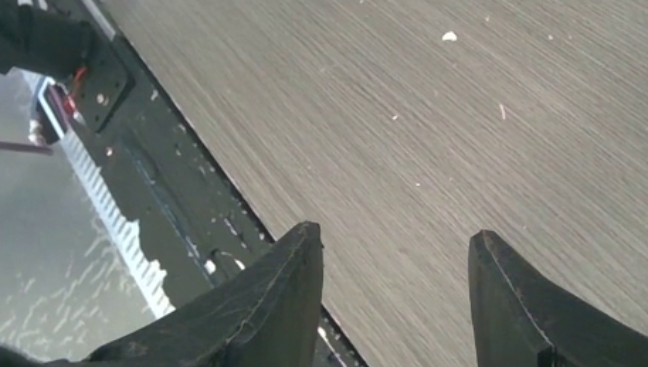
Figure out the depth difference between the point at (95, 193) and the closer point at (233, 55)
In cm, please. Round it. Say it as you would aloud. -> nine centimetres
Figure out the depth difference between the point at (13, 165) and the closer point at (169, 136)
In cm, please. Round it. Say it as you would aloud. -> seventeen centimetres
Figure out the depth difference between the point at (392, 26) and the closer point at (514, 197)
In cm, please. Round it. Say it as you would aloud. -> seven centimetres
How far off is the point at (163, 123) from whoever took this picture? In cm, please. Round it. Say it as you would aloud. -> fifty-six centimetres
